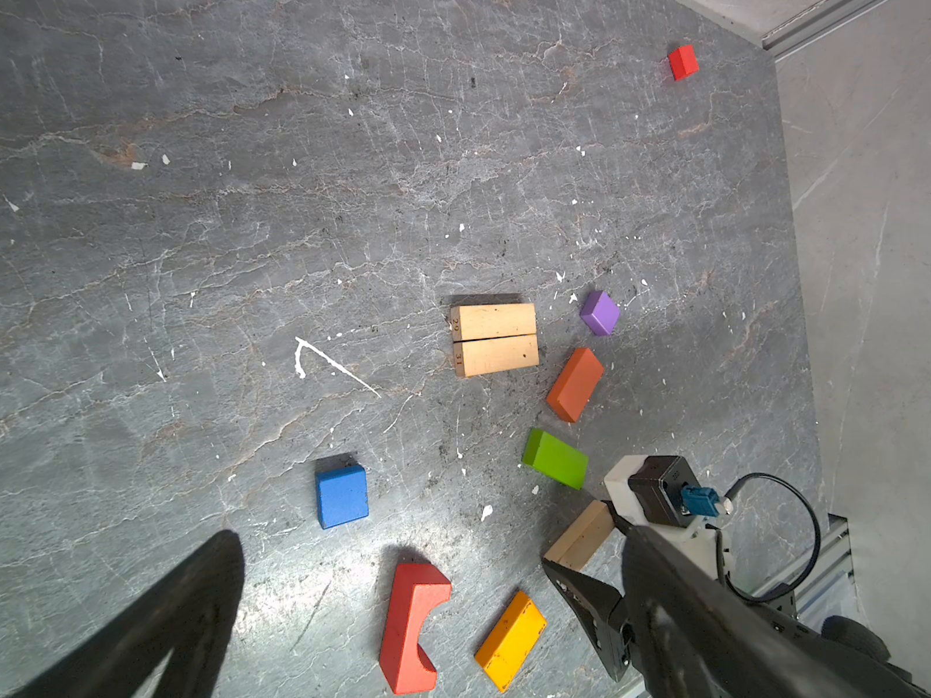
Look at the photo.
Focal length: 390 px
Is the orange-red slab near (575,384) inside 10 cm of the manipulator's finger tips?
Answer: No.
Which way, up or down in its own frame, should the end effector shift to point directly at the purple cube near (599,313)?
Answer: Down.
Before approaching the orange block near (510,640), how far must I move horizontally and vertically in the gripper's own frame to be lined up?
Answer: Right by 6.1 cm, down by 24.9 cm.
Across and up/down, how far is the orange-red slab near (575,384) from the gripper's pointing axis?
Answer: Right by 12.9 cm, down by 11.1 cm.
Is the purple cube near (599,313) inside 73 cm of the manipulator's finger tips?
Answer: Yes.
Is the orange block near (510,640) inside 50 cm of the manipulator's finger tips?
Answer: Yes.
